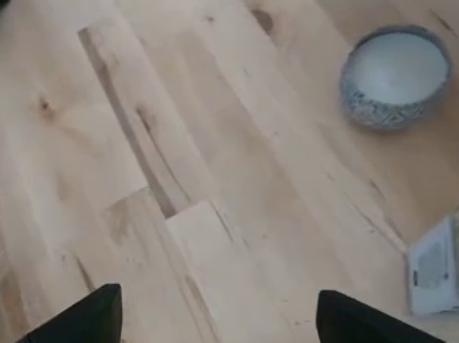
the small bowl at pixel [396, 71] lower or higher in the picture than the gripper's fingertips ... higher
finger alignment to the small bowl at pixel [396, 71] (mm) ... right by 118, then up by 60
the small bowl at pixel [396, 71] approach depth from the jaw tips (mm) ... 173
